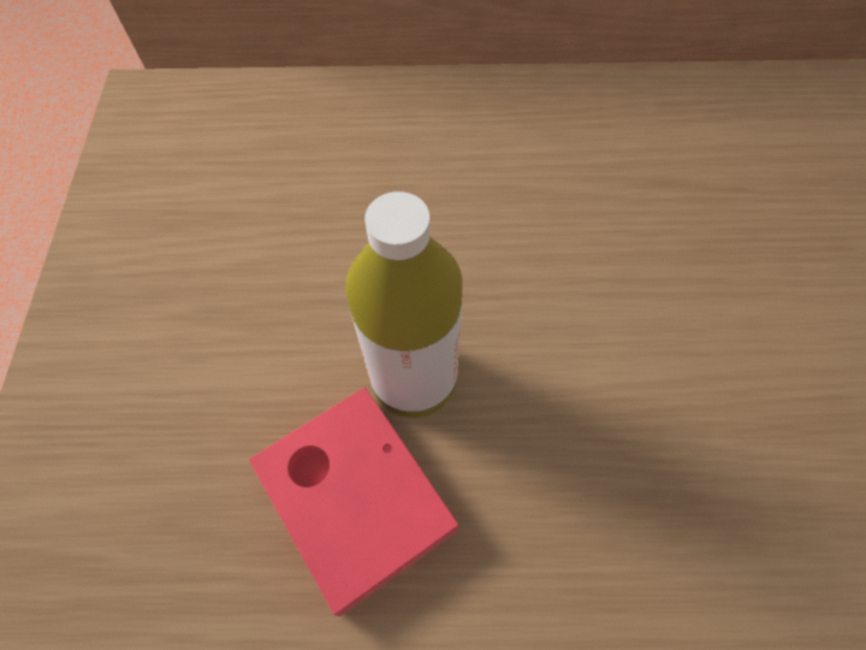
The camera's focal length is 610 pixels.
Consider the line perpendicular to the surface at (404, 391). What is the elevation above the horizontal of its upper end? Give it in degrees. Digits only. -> 0
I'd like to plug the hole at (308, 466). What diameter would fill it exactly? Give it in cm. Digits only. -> 3
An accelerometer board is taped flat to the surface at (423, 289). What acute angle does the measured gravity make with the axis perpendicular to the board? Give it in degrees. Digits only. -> 64
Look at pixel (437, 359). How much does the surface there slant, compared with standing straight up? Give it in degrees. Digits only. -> 0
